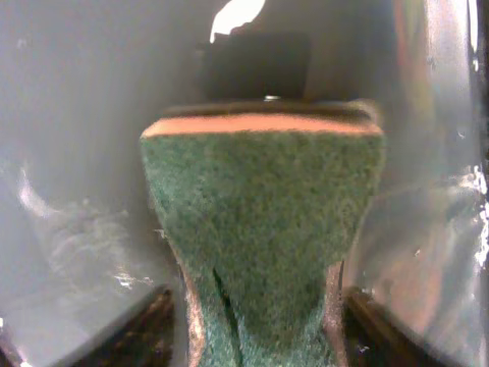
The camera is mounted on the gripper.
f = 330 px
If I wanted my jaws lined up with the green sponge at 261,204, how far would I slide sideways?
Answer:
0.1 centimeters right.
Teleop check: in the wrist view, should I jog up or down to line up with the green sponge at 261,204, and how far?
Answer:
3.6 centimeters up.
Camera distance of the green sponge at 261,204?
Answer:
7.3 centimeters.
